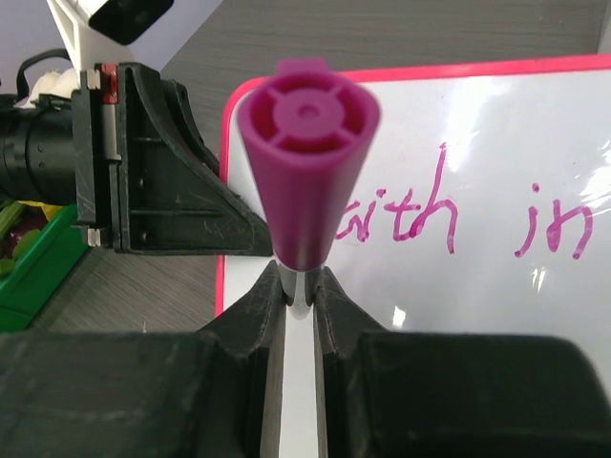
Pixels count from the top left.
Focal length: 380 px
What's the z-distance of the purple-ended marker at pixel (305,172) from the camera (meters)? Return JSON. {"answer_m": 0.043}
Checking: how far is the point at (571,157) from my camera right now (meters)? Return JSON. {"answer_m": 0.154}
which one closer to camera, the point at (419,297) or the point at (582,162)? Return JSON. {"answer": "point at (582,162)"}
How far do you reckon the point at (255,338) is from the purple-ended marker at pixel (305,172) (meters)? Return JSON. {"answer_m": 0.044}
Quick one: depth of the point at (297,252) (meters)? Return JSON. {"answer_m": 0.071}
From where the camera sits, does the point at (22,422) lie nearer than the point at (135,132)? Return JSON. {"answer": true}
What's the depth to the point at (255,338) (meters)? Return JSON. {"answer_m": 0.075}
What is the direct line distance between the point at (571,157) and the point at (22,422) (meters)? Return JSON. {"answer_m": 0.188}
